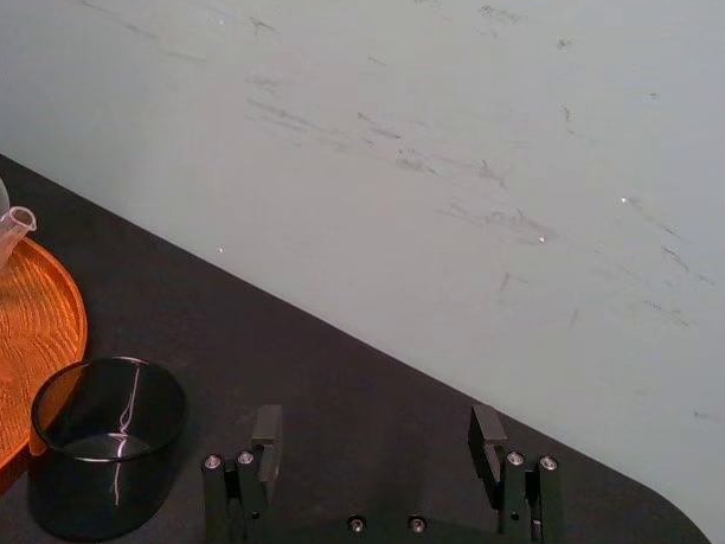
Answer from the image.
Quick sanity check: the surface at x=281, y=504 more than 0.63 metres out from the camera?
no
